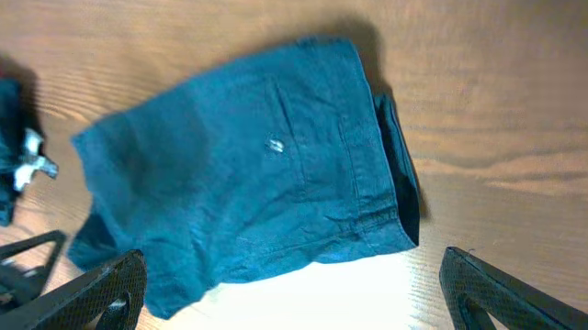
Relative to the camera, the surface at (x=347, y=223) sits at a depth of 31.6 cm.
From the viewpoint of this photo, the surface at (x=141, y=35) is 45.6 cm away.
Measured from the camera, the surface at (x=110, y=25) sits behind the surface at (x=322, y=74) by 16.4 cm.
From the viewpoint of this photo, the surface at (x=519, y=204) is 28.9 cm away.
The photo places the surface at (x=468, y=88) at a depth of 30.1 cm.
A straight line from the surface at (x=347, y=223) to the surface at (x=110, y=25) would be 48.4 cm long.
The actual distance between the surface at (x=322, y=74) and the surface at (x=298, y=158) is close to 9.5 cm.
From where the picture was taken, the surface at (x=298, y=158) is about 34.2 cm away.
